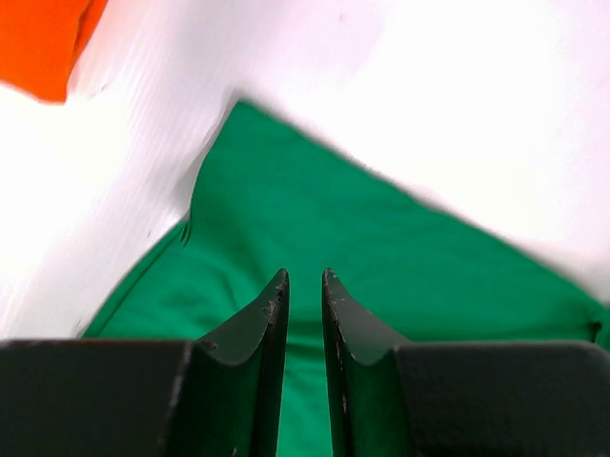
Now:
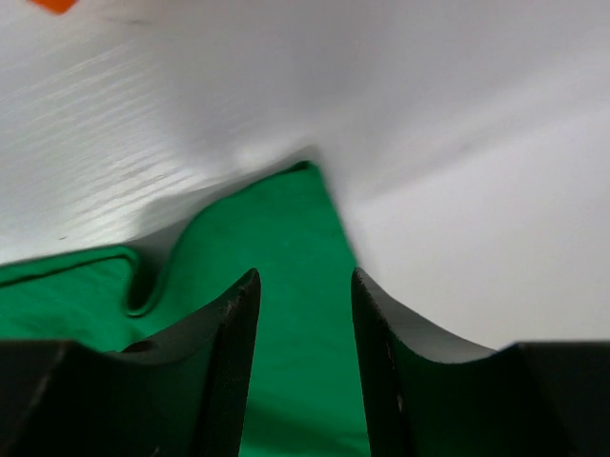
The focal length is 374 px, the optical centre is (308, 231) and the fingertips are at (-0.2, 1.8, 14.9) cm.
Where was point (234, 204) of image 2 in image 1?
[216, 156]
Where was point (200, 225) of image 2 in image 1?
[205, 180]
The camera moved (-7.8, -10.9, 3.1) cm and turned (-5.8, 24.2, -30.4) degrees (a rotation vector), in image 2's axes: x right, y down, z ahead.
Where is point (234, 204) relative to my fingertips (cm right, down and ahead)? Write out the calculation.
Match in image 1: (216, 156)
Lens distortion: small
Corrected for the turn = (216, 156) rotated by (5.8, -24.2, 30.4) degrees = (99, 5)
Parallax in y = 5 − 204 = -199 px
Pixels from centre = 5 − 231 = -226 px
Depth = (focal length × move down − pixels from centre × move ahead) ÷ parallax = (374 × (-10.9) − (-226) × 3.1) ÷ (-199) = (-4076.6 − (-700.6)) ÷ (-199) = -3376 ÷ (-199) = 17.0 cm
Right of the camera = (x − centre x) × depth ÷ focal length = (234 − 308) × 17.0 ÷ 374 = -3.4 cm
Down from the camera = (y − centre y) × depth ÷ focal length = (204 − 231) × 17.0 ÷ 374 = -1.2 cm
From the fingertips = (right, down, depth) − fingertips = (-3.4, -1.2, 17.0) − (-0.2, 1.8, 14.9) = (-3.2, -3.0, 2.1) cm
Between the fingers? no
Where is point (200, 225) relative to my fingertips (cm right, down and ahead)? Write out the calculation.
Match in image 1: (205, 180)
Lens distortion: small
Corrected for the turn = (205, 180) rotated by (5.8, -24.2, 30.4) degrees = (69, 21)
Parallax in y = 21 − 225 = -204 px
Pixels from centre = 21 − 231 = -210 px
Depth = (focal length × move down − pixels from centre × move ahead) ÷ parallax = (374 × (-10.9) − (-210) × 3.1) ÷ (-204) = (-4076.6 − (-651)) ÷ (-204) = -3425.6 ÷ (-204) = 16.8 cm
Right of the camera = (x − centre x) × depth ÷ focal length = (200 − 308) × 16.8 ÷ 374 = -4.9 cm
Down from the camera = (y − centre y) × depth ÷ focal length = (225 − 231) × 16.8 ÷ 374 = -0.3 cm
From the fingertips = (right, down, depth) − fingertips = (-4.9, -0.3, 16.8) − (-0.2, 1.8, 14.9) = (-4.7, -2.1, 1.9) cm
Between the fingers? no
